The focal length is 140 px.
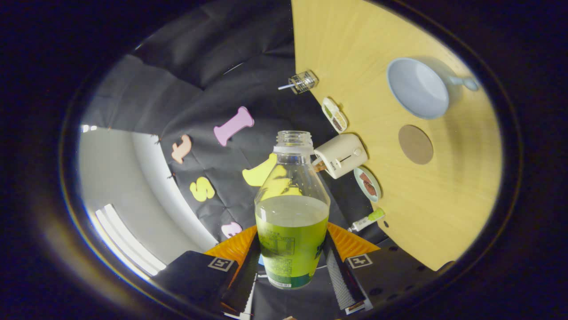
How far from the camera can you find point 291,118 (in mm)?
752

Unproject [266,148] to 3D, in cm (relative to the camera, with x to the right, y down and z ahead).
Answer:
(-12.8, -9.4, 81.6)

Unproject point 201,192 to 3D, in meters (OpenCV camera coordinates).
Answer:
(-0.678, 0.262, 0.951)

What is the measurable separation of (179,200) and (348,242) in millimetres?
1488

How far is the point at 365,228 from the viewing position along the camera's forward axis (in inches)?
31.40

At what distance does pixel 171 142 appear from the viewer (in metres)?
0.890

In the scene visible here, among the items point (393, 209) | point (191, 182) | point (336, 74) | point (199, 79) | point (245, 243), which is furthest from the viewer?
point (191, 182)

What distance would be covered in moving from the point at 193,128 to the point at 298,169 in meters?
1.049

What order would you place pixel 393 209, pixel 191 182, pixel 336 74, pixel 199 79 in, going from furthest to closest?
pixel 191 182 > pixel 199 79 > pixel 393 209 > pixel 336 74

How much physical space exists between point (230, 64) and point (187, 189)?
114.3cm

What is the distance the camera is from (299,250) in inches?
3.55

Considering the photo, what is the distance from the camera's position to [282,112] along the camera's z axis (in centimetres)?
75.1

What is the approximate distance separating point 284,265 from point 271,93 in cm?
85.7

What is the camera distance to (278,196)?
98 millimetres

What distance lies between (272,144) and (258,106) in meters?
0.274

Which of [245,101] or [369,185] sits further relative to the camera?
[245,101]

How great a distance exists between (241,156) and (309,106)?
525 mm

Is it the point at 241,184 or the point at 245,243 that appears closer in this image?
the point at 245,243

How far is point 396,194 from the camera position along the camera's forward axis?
1.483 ft

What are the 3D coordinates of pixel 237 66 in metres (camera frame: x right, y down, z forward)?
(-0.343, -0.745, 0.691)

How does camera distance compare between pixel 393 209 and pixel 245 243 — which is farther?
pixel 393 209

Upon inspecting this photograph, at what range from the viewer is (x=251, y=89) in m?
0.737

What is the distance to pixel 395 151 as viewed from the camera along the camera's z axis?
35.9 centimetres
